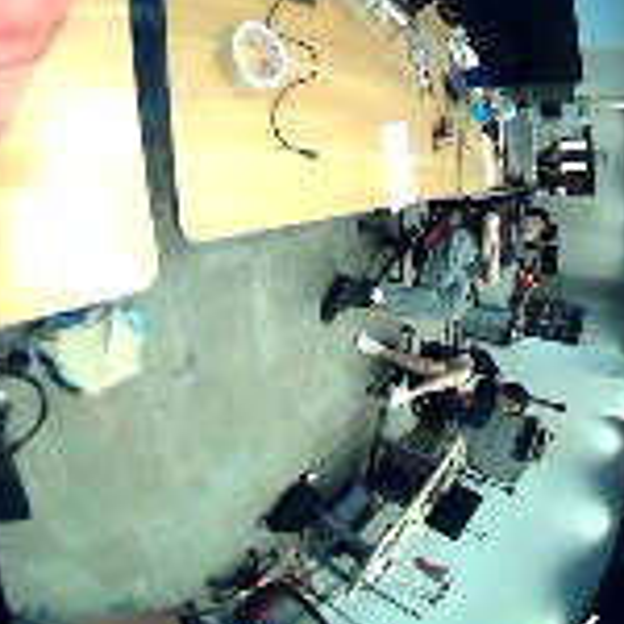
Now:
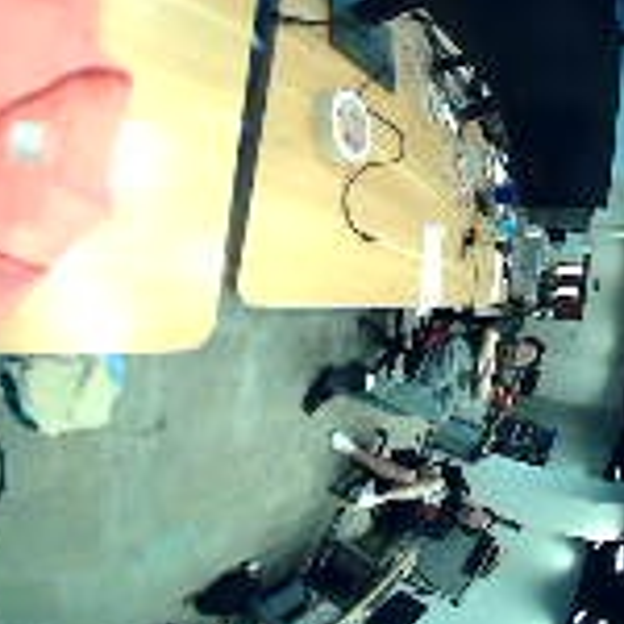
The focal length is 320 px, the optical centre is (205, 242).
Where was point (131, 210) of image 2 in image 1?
[62, 196]
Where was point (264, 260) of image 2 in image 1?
[203, 197]
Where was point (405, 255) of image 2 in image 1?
[364, 161]
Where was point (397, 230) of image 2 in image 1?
[345, 139]
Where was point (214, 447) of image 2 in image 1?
[245, 372]
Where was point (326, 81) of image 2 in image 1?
[229, 18]
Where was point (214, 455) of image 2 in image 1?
[247, 379]
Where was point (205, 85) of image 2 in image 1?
[97, 72]
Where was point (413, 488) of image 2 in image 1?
[446, 378]
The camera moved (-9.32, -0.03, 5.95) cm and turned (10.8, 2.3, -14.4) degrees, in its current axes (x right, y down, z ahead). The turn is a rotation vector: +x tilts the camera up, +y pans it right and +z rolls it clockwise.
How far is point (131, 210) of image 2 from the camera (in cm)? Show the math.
Same point in image 1: (62, 196)
Lens distortion: too large to triangulate
Estimated depth ≈ 26.4 cm
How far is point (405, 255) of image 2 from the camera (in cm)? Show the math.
Same point in image 1: (364, 161)
Lens distortion: too large to triangulate
Estimated depth ≈ 60.0 cm
